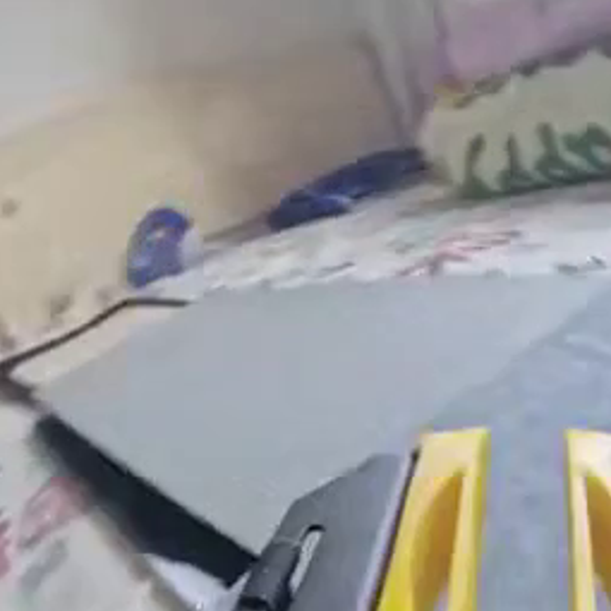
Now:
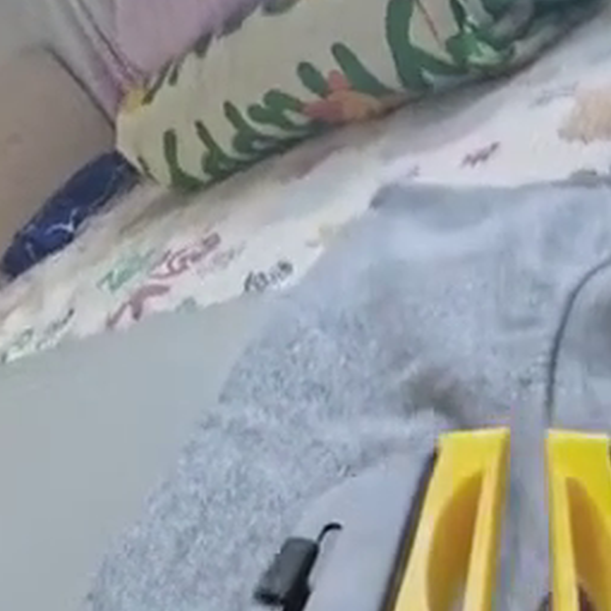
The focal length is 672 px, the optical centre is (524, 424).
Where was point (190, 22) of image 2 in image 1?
[523, 46]
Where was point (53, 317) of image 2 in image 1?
[328, 263]
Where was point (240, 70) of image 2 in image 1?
[565, 99]
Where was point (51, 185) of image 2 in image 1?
[334, 163]
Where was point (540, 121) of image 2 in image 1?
out of view
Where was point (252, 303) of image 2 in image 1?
[567, 281]
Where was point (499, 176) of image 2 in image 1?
out of view
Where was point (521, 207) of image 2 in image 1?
out of view
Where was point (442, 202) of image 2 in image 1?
out of view
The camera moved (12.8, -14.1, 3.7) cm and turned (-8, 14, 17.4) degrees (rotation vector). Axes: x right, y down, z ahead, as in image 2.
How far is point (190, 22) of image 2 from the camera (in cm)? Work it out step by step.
Match in image 1: (523, 46)
Lens distortion: too large to triangulate
Depth by eye ≈ 153.1 cm
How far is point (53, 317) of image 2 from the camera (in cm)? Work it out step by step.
Match in image 1: (328, 263)
Lens distortion: too large to triangulate
Depth by eye ≈ 137.7 cm
